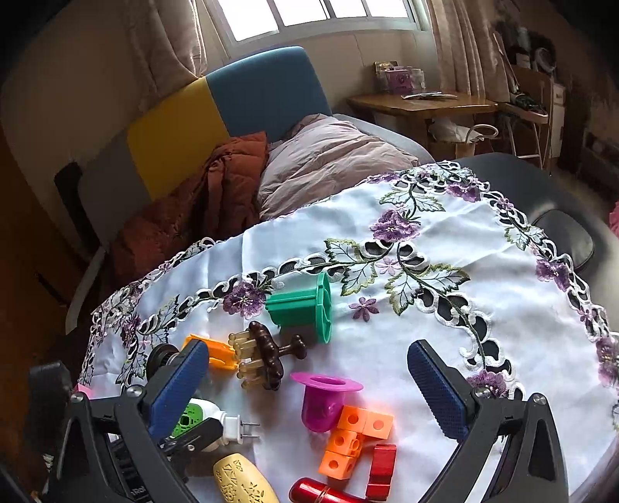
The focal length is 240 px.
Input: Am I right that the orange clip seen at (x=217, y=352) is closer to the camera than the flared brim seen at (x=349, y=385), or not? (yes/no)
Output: no
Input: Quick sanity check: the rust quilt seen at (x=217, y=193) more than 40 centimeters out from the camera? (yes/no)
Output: yes
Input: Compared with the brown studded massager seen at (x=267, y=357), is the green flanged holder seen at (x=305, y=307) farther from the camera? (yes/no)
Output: yes
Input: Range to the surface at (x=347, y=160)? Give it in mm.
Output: approx. 450 millimeters
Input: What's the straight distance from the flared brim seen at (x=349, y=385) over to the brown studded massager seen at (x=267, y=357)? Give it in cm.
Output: approx. 6.6 centimeters
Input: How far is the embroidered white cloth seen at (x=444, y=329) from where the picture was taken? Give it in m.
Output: approx. 0.189 meters
